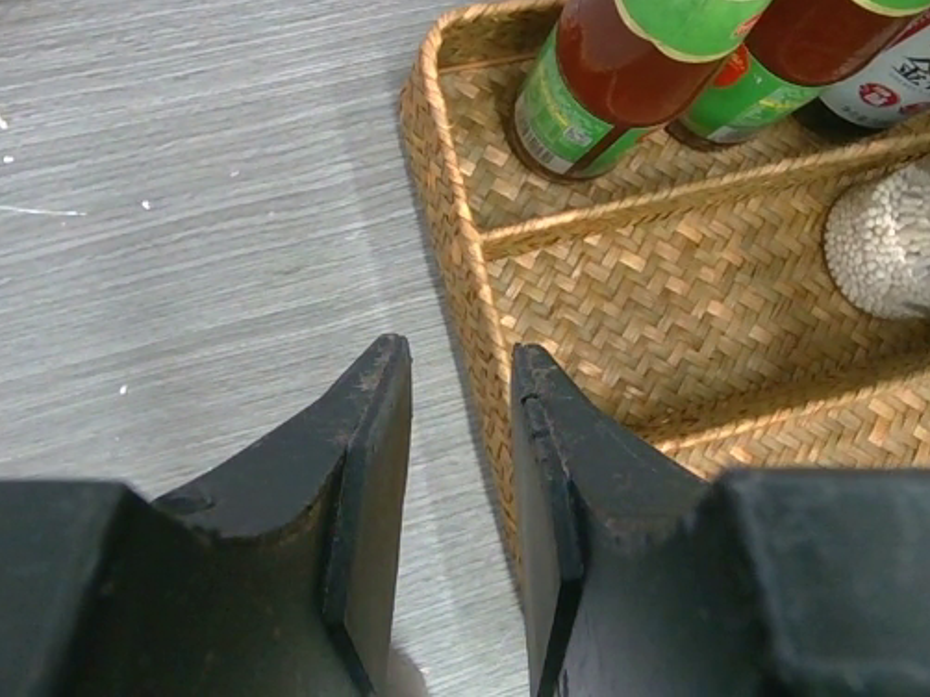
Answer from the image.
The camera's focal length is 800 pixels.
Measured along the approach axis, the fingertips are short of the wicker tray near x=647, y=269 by 134 millimetres.
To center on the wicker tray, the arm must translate right.
